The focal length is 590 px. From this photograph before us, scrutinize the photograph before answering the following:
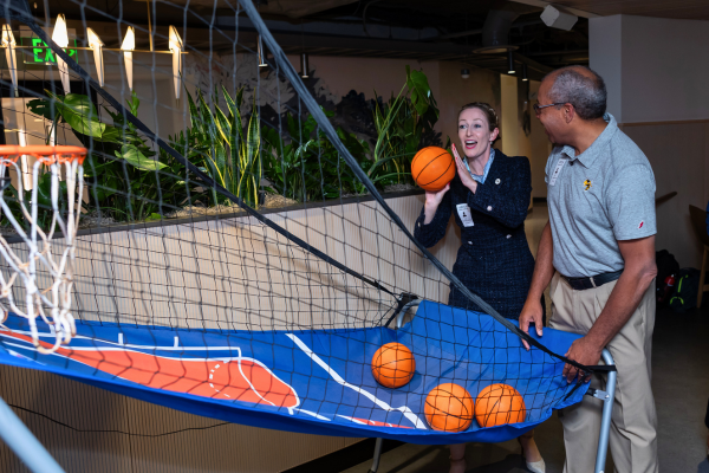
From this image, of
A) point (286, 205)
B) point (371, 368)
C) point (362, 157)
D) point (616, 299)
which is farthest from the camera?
point (362, 157)

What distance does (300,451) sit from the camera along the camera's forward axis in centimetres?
247

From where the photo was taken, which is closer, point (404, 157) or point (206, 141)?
point (206, 141)

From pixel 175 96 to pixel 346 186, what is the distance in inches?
76.0

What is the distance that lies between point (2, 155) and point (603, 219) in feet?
5.09

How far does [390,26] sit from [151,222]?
11.7ft

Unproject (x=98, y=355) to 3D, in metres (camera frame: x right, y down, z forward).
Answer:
(-0.62, 0.29, 1.44)

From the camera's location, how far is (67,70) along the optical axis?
3.70 meters

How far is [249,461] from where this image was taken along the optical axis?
2346mm

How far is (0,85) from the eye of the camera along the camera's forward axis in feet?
10.9

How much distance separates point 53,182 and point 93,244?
0.74 meters

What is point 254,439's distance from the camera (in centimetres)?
234

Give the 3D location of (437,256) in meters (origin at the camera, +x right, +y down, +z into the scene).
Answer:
(0.39, 0.09, 2.80)

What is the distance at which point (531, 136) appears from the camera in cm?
991

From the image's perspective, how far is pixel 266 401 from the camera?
5.12 feet

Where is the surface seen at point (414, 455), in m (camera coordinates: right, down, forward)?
(0.27, 1.00, 2.71)

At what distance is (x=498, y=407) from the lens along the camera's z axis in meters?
1.67

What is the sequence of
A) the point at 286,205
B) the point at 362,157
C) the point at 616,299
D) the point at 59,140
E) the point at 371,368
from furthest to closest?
the point at 59,140, the point at 362,157, the point at 286,205, the point at 371,368, the point at 616,299

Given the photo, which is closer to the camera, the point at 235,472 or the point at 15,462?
the point at 15,462

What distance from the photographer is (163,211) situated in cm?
226

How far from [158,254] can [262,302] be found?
437mm

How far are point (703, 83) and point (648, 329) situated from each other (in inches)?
92.0
